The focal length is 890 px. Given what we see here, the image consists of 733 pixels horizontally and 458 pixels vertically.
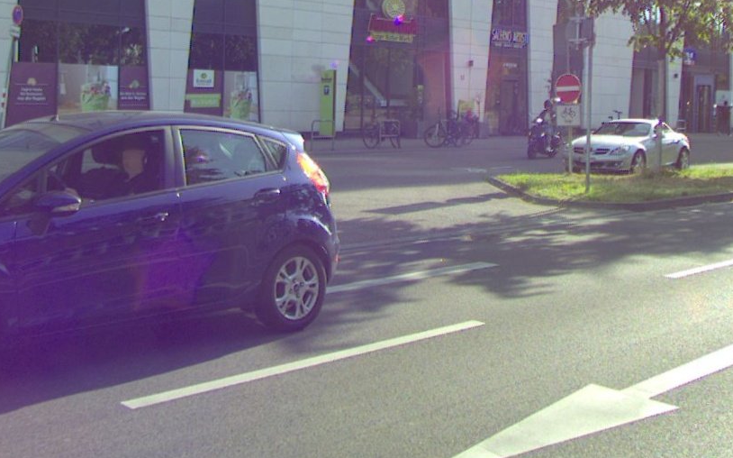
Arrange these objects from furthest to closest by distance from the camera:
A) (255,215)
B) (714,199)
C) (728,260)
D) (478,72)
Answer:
(478,72) → (714,199) → (728,260) → (255,215)

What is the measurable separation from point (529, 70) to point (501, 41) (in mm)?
2364

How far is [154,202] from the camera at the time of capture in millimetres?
5317

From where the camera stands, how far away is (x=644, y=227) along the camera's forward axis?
1257 centimetres

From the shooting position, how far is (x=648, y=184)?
658 inches

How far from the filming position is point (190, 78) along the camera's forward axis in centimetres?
2565

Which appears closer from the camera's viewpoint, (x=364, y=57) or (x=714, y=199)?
(x=714, y=199)

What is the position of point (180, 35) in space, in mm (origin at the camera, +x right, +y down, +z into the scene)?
(-5347, -5309, 24977)

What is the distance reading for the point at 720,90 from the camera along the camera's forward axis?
5147 centimetres

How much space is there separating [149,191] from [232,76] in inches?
845

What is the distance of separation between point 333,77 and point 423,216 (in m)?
16.7

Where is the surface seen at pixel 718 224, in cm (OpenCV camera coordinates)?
(475, -11, 1300)

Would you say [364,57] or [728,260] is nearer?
[728,260]

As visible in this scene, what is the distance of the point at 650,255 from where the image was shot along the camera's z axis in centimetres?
1004

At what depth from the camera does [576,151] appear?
21.6 m

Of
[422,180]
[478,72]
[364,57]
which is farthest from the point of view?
[478,72]

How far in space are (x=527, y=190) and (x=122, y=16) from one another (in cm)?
1299

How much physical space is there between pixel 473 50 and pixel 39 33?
59.8 feet

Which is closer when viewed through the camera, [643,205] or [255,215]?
[255,215]

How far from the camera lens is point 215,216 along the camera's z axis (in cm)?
561

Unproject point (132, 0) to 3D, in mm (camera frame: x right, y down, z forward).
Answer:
(-6500, -6073, 23881)

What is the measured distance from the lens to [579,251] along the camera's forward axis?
1025cm

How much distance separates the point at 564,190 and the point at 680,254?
5.58 m
